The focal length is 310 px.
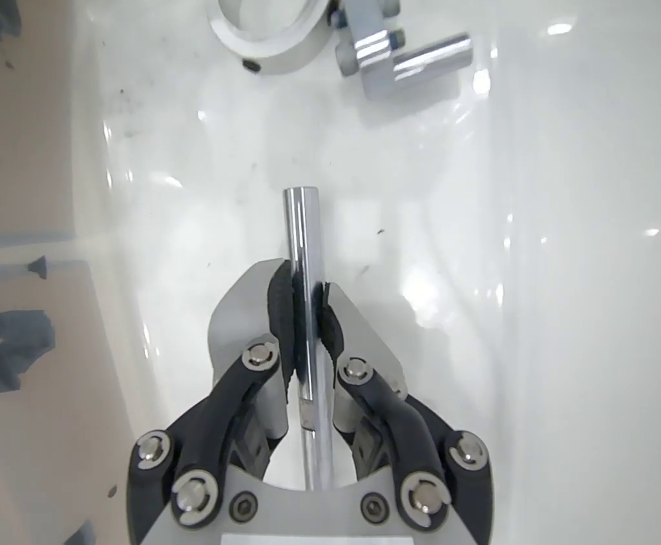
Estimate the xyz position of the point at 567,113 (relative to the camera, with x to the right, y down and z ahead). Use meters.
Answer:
(0.079, -0.053, 0.105)

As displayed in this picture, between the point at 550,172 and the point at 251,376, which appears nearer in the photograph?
the point at 251,376

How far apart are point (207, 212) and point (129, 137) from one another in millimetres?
54

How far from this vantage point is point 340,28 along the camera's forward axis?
4.30 inches

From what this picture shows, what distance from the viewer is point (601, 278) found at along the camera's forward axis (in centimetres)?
11.0

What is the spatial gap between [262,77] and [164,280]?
10.0cm

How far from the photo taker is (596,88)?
103 millimetres

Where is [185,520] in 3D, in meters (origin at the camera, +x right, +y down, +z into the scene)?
(-0.027, 0.046, 0.051)

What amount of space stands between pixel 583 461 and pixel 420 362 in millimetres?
76

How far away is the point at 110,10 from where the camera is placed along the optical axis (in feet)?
0.44

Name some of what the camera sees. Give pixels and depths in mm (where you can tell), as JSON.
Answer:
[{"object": "pin", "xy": [388, 58], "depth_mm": 92}, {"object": "metal ring", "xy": [268, 6]}, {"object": "thin chrome rod", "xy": [304, 234], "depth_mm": 118}]

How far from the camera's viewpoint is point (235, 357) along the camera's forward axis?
0.295 ft

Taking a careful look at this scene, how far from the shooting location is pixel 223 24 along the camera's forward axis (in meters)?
0.11

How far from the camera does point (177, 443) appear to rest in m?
0.07

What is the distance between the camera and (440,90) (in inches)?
4.40

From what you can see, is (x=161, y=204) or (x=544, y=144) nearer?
(x=544, y=144)

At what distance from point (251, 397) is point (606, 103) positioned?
0.14m

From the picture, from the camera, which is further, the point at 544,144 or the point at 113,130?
the point at 113,130
